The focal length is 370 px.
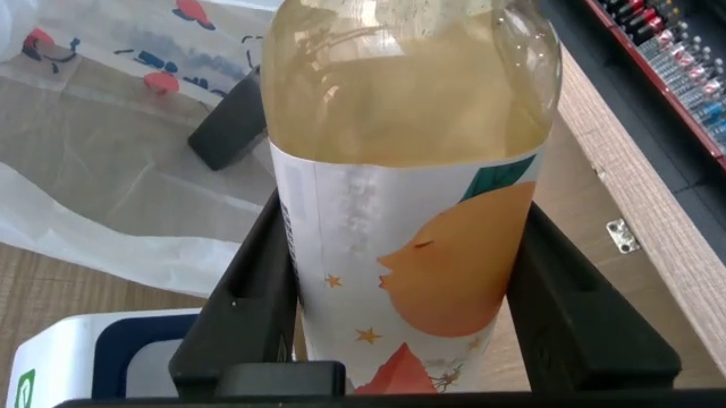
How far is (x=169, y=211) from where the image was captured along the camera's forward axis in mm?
264

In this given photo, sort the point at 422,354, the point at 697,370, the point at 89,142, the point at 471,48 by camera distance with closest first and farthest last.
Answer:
1. the point at 471,48
2. the point at 422,354
3. the point at 697,370
4. the point at 89,142

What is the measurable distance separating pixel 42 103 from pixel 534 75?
0.29 m

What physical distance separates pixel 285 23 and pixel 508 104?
4.5 centimetres

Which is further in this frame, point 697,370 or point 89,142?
point 89,142

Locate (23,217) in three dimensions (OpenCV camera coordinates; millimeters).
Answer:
(-130, 6, 143)

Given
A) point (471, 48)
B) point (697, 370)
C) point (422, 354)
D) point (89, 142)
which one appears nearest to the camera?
point (471, 48)

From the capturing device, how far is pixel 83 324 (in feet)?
0.51

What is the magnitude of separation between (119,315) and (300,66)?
0.514ft

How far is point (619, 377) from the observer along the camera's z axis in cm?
6.2

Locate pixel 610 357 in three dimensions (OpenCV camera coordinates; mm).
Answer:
(44, 27, 63)

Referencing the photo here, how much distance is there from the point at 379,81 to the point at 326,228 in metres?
0.03

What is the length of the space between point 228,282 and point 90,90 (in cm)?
26.4

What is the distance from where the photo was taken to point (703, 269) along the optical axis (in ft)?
0.62

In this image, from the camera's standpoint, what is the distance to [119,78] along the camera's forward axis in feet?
0.93

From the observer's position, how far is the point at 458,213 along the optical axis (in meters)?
0.07

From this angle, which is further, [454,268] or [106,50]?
[106,50]

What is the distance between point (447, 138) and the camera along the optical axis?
0.06 meters

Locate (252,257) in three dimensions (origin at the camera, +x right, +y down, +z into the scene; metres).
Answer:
(-0.025, 0.013, 0.087)

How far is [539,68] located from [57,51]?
314mm

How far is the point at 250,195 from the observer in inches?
12.53

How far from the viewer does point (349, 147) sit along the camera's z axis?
2.50 inches

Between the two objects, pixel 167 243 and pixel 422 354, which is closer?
pixel 422 354
